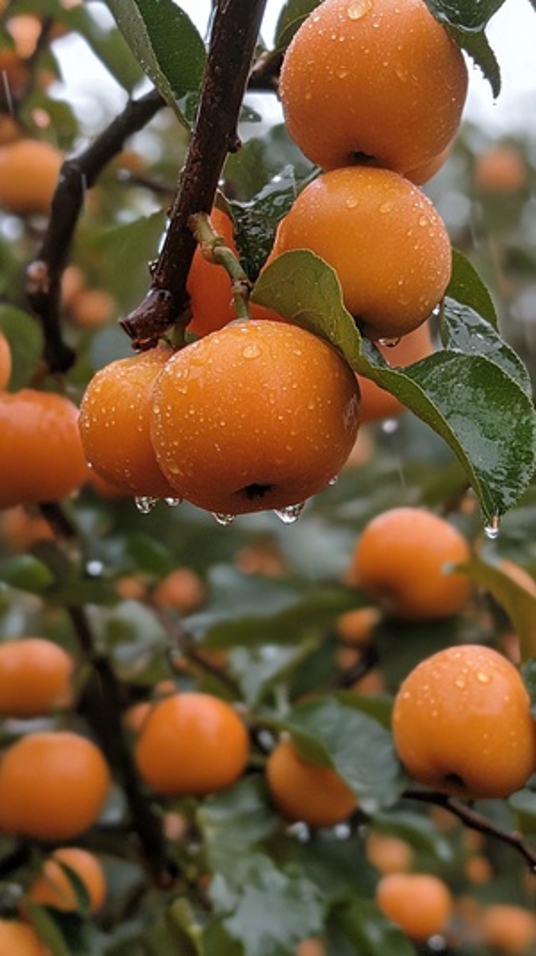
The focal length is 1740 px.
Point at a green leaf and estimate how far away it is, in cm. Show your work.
Location: (351, 749)
Edge pixels: (299, 704), (399, 794)
Size in pixels = √((399 - 299)² + (794 - 704)²) = 135 px
Physical size ≈ 6.0 cm
Depth = focal length × physical size / size in pixels = 1740 × 6.0 / 135 = 77.3 cm
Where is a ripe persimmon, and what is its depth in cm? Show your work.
Location: (254, 417)
Edge pixels: (156, 452), (354, 381)
Size in pixels = √((354 - 156)² + (452 - 381)²) = 210 px
Physical size ≈ 6.3 cm
Depth = focal length × physical size / size in pixels = 1740 × 6.3 / 210 = 52.2 cm
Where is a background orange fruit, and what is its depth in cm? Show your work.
Location: (192, 746)
Edge pixels: (136, 758), (247, 733)
Size in pixels = √((247 - 136)² + (758 - 733)²) = 114 px
Physical size ≈ 5.5 cm
Depth = focal length × physical size / size in pixels = 1740 × 5.5 / 114 = 83.9 cm
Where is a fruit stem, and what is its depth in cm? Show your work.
Location: (222, 259)
Edge pixels: (195, 213), (249, 317)
Size in pixels = √((249 - 195)² + (317 - 213)²) = 117 px
Physical size ≈ 3.6 cm
Depth = focal length × physical size / size in pixels = 1740 × 3.6 / 117 = 53.5 cm
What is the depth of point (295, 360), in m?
0.521
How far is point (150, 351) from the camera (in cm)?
56.0
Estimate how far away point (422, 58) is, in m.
0.545
